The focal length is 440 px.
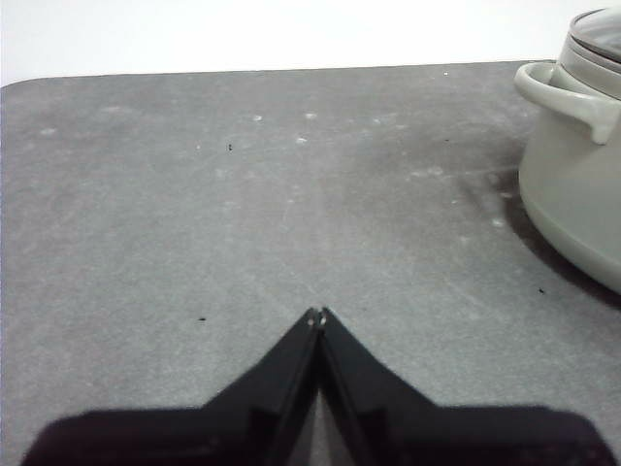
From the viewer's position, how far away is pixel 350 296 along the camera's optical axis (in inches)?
11.31

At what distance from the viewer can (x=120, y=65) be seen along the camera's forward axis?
673mm

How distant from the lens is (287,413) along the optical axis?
8.1 centimetres

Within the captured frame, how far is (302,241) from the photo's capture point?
33.5cm

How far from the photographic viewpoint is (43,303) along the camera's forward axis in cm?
28.2

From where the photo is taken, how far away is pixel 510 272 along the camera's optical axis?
1.004ft

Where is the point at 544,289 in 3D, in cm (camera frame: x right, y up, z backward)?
(15.0, -3.7, -29.2)

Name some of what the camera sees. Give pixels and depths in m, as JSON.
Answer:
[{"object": "pot", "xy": [577, 175], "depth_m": 0.264}]

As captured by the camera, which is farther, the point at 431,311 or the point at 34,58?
the point at 34,58

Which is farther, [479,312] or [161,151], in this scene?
[161,151]

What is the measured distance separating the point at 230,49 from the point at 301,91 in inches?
6.04

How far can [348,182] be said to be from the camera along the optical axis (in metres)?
0.408

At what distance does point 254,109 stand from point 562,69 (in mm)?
370

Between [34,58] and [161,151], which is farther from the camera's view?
[34,58]

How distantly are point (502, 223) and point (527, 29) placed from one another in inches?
20.04

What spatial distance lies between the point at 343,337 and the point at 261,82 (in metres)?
0.598

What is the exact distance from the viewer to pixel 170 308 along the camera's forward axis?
0.916 feet

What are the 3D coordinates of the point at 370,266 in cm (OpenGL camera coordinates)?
(3.7, -2.3, -31.1)
